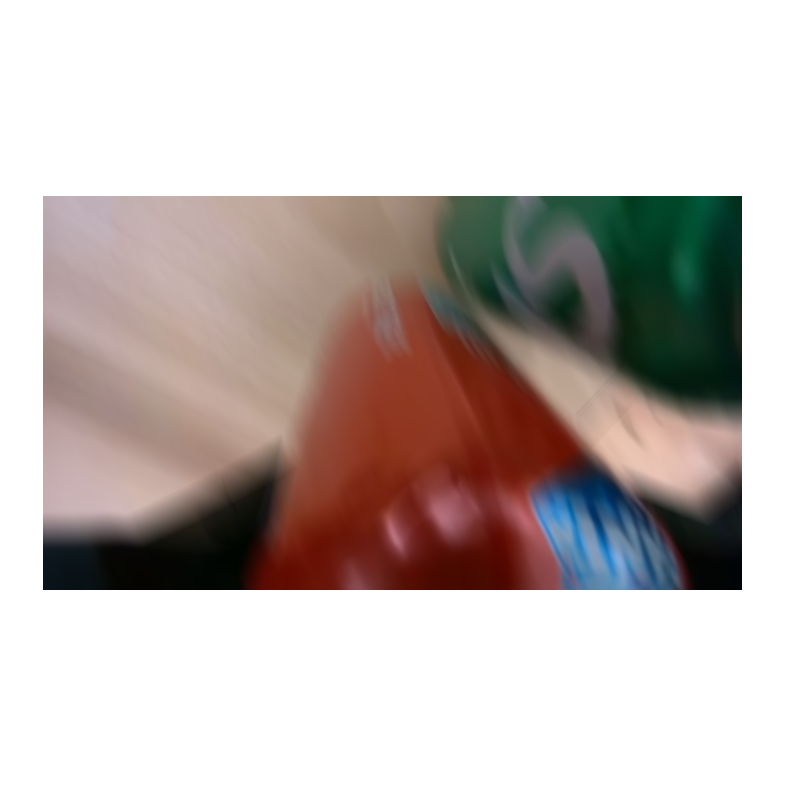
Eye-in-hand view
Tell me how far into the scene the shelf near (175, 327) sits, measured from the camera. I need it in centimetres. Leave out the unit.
14.8
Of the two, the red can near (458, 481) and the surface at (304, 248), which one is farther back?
surface at (304, 248)
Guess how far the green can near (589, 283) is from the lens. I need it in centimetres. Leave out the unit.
5.8
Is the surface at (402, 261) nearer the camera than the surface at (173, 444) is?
yes
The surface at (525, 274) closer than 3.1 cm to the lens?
no
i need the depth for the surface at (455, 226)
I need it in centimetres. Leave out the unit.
11.9
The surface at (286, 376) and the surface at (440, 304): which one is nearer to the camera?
surface at (440, 304)
